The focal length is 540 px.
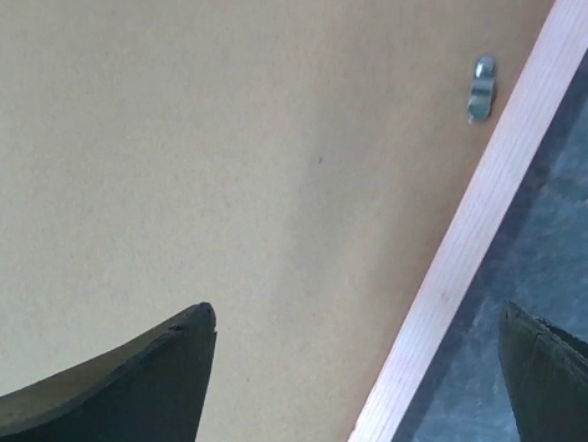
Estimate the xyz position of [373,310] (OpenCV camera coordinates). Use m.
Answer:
(0.033, 0.036, 0.213)

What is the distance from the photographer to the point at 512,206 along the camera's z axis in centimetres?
19.6

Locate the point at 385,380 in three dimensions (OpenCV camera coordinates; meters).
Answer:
(0.036, 0.062, 0.203)

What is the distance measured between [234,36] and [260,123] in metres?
0.04

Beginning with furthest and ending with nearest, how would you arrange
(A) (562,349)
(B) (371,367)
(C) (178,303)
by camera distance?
1. (C) (178,303)
2. (B) (371,367)
3. (A) (562,349)

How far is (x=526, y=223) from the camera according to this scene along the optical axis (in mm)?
195

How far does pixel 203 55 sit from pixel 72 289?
0.413ft

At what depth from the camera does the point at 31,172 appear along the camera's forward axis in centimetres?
26.9

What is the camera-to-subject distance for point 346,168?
211mm

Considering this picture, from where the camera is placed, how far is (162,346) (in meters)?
0.11

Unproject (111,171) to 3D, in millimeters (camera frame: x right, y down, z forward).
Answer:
(-80, -22, 251)

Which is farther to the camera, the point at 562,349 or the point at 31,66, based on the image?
the point at 31,66

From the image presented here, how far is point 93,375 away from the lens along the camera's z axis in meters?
0.10

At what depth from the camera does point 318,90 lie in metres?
0.21

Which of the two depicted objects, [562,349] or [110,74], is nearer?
[562,349]

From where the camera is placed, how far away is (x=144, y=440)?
103 millimetres

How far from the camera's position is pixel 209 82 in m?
0.23

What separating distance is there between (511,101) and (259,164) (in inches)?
3.97

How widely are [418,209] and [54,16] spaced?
18.2cm

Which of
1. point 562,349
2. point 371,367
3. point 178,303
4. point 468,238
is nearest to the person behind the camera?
point 562,349

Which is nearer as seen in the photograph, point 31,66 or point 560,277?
point 560,277

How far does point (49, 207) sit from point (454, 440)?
0.694 feet

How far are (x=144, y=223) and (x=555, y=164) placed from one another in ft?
0.57
